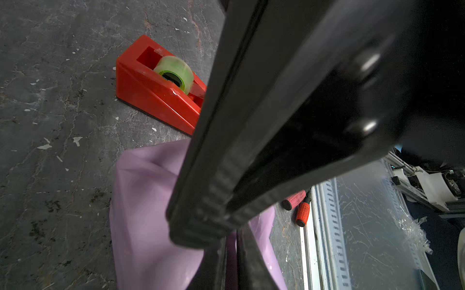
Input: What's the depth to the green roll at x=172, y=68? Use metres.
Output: 0.192 m
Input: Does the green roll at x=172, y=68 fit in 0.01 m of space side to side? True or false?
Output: False
